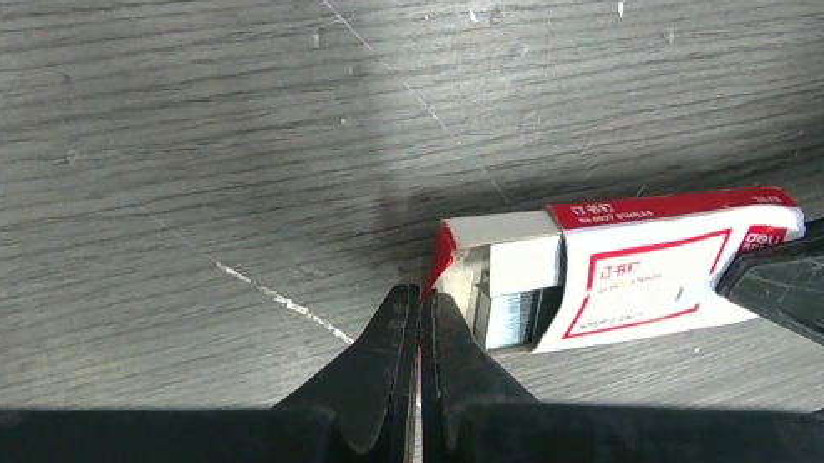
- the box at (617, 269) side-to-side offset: right: 5 centimeters
